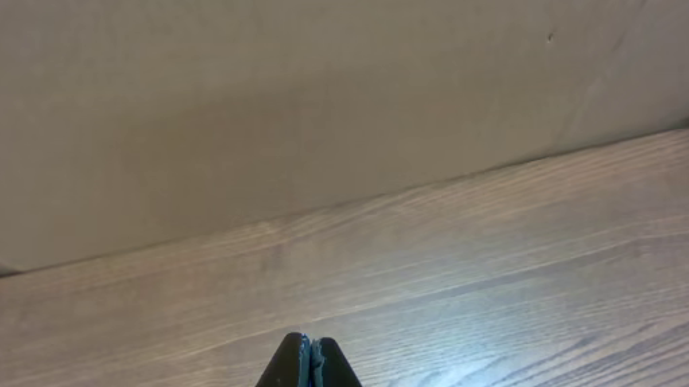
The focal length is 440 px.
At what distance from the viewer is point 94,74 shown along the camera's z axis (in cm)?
35.1

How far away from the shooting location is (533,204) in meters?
0.63

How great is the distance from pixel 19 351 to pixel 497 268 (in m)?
0.64

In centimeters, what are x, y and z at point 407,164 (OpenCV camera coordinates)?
(8.2, -3.8, 59.4)

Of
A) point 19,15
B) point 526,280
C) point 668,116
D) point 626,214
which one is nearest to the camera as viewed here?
point 19,15

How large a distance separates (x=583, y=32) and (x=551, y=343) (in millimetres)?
344

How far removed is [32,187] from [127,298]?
0.669 ft

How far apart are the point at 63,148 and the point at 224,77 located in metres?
0.18

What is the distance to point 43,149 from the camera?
0.41 meters

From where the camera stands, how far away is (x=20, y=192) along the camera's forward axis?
45.3 centimetres

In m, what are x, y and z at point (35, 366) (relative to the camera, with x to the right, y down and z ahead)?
(-0.401, 0.225, 0.532)

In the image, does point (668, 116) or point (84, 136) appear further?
point (668, 116)

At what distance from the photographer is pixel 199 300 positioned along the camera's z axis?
1.878 feet

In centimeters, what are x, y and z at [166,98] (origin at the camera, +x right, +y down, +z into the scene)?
(-16.4, -8.7, 39.0)

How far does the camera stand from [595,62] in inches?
20.28

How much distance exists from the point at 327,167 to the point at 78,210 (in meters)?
0.31

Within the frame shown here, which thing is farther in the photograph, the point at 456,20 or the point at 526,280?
the point at 526,280

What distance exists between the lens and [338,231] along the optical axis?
62.1 cm

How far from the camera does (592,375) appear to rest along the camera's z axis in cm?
50.0

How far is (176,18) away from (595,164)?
601 millimetres

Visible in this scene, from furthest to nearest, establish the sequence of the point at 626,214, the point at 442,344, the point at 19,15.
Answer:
the point at 626,214 > the point at 442,344 > the point at 19,15

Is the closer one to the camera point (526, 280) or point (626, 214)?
point (526, 280)

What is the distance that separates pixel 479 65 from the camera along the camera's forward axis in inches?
18.31
